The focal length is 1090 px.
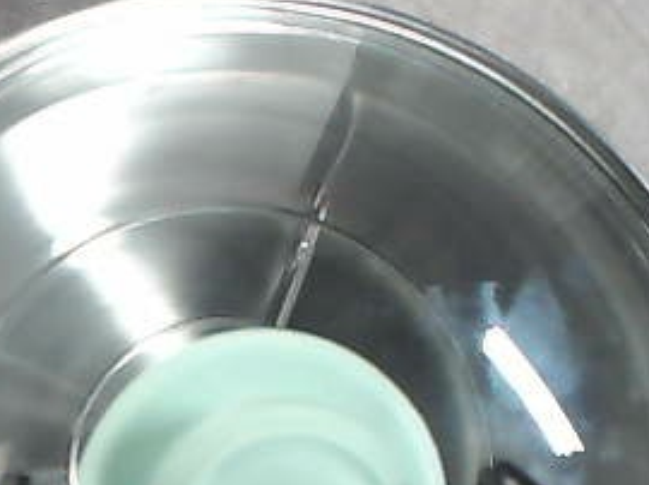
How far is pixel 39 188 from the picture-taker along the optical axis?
0.183 meters

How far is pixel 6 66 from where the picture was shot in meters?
0.163

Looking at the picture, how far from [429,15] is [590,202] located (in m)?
0.167

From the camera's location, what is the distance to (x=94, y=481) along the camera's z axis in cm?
13.8

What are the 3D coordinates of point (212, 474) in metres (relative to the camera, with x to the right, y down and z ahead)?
(-0.012, 0.025, 0.119)

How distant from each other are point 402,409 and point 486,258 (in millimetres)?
54

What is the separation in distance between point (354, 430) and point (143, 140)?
0.080 metres

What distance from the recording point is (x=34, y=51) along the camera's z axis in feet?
0.539

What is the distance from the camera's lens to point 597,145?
17.3cm

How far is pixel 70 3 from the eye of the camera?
31.2 centimetres

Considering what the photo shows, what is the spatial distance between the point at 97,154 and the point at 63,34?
2.5cm

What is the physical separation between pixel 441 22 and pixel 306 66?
0.161 meters

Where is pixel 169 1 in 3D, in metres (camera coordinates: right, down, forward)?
(-0.024, -0.037, 0.166)

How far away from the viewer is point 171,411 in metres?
0.137

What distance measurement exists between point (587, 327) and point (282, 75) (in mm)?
63

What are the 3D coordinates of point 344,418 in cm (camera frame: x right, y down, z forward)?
(0.2, 2.0, 12.5)

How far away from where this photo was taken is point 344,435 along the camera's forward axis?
12.2 cm

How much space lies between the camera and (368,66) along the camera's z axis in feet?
0.579
